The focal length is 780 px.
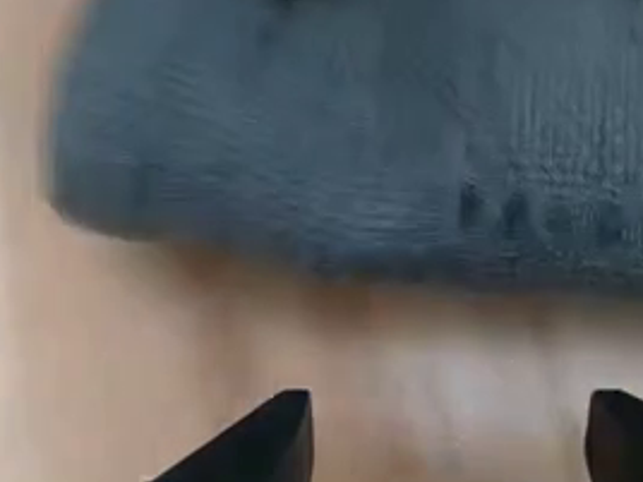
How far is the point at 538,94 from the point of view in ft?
0.380

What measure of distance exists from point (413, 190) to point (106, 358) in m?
0.060

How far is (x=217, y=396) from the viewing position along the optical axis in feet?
0.425

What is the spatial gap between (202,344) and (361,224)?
0.122 ft

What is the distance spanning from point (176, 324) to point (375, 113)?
4.9 centimetres

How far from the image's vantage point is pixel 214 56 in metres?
0.127

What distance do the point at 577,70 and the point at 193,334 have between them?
0.075 m

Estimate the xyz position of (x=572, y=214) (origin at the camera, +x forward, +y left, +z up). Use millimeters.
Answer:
(108, -36, 4)

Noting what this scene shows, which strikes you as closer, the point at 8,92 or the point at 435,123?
the point at 435,123

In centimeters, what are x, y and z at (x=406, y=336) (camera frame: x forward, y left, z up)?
(12.9, -1.4, -1.6)

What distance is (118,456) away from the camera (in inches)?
5.04

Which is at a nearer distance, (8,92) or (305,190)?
(305,190)

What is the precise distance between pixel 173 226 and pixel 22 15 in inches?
2.71

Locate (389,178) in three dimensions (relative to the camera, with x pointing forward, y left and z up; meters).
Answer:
(0.115, -0.010, 0.009)

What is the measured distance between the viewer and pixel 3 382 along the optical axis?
5.32 inches

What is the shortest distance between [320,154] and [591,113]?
41mm

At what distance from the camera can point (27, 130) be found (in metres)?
0.153

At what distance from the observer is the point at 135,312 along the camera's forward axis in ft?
0.445

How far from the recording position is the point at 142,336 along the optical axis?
0.134 m

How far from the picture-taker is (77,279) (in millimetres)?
139

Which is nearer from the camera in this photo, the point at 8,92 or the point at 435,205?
the point at 435,205
